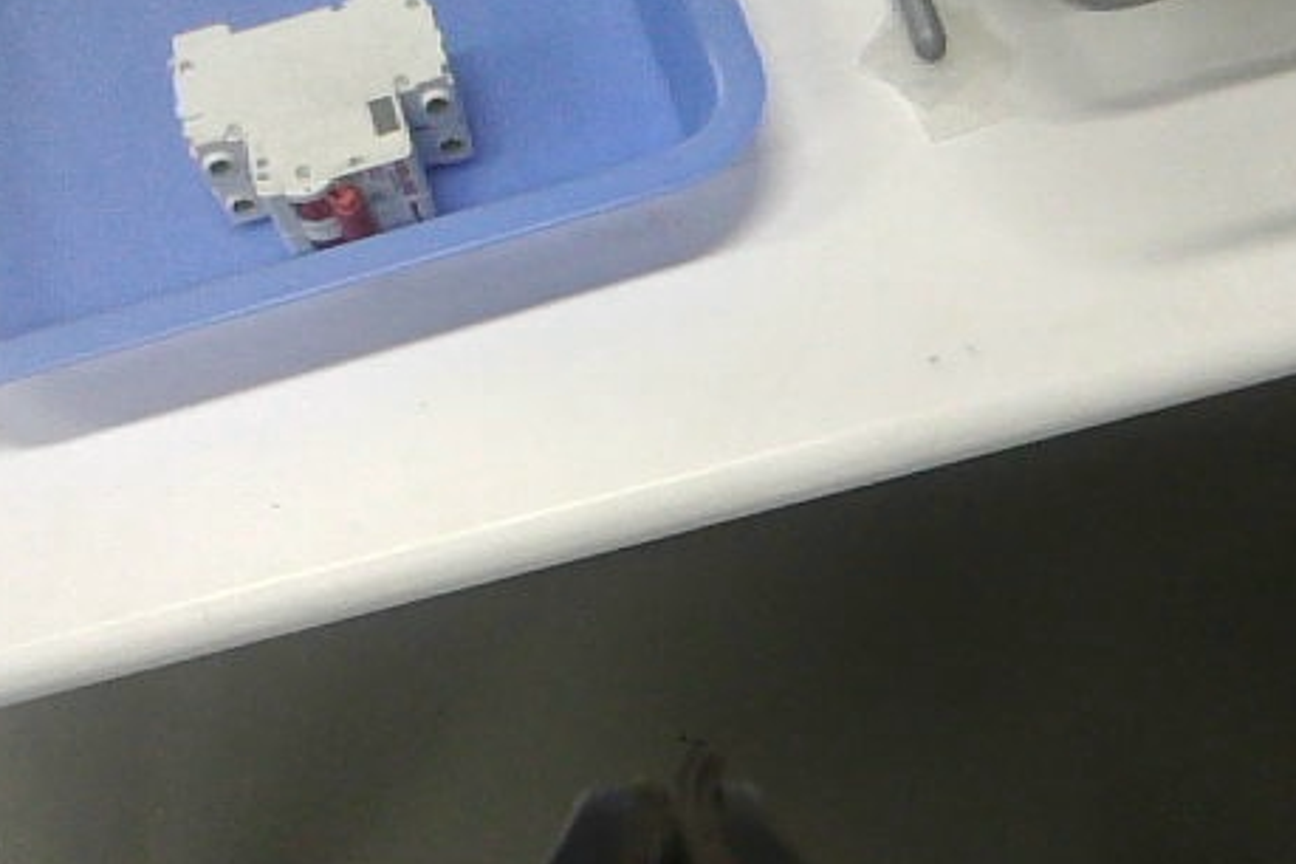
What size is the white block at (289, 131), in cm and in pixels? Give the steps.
Actual size ~ 7.4 cm
Edge pixels: (196, 159), (453, 82)
Apparent size = sqrt((453 - 196)**2 + (159 - 82)**2) = 268 px
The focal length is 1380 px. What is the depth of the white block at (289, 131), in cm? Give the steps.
Depth = focal length * actual size / apparent size = 1380 * 7.4 / 268 = 38.1 cm
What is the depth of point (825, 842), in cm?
113.3
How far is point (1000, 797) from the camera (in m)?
1.132
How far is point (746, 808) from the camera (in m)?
0.113
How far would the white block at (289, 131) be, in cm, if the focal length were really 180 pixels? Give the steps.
Depth = focal length * actual size / apparent size = 180 * 7.4 / 268 = 5.0 cm
